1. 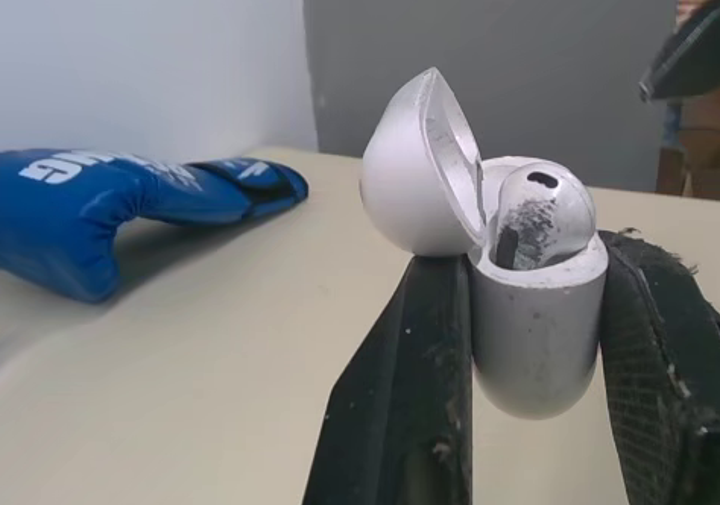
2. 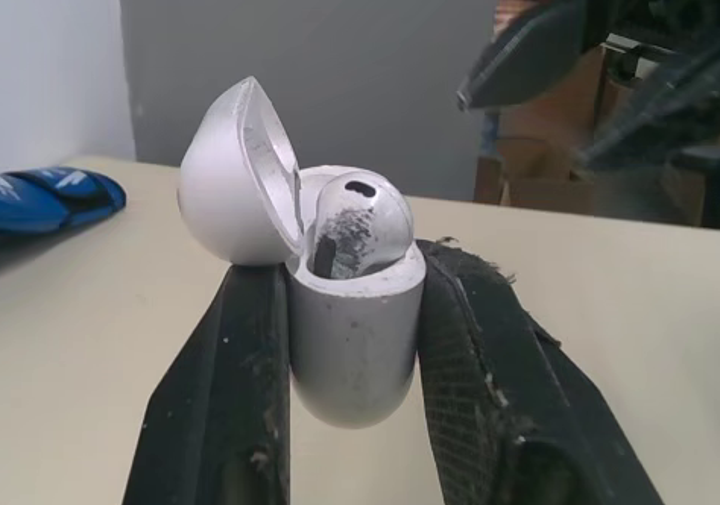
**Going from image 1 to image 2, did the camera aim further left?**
No.

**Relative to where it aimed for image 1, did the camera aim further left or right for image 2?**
Right.

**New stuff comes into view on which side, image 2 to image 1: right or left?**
Left.

